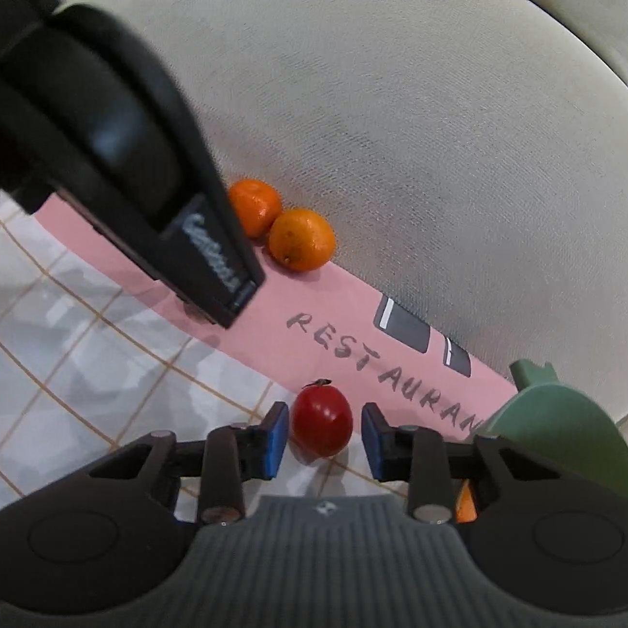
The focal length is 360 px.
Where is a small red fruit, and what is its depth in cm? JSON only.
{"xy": [322, 421], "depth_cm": 15.7}
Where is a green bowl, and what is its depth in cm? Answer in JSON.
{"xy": [570, 435], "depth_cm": 17.9}
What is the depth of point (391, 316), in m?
0.259
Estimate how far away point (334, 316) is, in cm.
22.9
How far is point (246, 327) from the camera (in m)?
0.195
